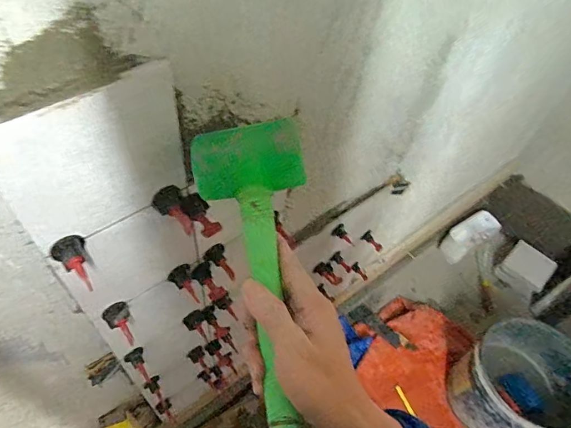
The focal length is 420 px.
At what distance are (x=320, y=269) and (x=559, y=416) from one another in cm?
105.3

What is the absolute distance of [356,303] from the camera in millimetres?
1646

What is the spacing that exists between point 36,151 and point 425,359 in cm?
152.0

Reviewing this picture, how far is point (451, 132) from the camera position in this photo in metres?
1.070

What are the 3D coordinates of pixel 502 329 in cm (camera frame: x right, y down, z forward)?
(69.1, 36.8, 138.3)

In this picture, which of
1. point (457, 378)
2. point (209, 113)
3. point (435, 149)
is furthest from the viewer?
point (457, 378)

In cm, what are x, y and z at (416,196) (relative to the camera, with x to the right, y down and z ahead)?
(36.7, -4.9, 120.5)

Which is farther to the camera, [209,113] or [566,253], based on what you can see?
[566,253]

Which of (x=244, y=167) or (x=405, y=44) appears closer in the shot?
(x=244, y=167)

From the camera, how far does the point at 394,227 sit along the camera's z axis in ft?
4.147

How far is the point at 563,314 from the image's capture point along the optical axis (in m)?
1.465

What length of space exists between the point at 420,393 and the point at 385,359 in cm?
15.5

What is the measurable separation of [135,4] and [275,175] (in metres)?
0.164

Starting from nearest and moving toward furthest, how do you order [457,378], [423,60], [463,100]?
[423,60] → [463,100] → [457,378]

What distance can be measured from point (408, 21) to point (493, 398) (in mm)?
1104

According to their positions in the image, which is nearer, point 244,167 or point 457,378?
point 244,167

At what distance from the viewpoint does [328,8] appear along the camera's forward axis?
0.428 meters

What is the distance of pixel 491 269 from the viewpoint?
1795 mm

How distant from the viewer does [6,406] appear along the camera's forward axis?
0.547 meters

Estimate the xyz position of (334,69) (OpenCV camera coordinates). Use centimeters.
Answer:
(5.8, -17.0, 49.9)

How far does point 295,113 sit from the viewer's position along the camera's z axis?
0.509 metres

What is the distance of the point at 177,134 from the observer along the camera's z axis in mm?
375

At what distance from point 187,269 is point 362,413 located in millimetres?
303
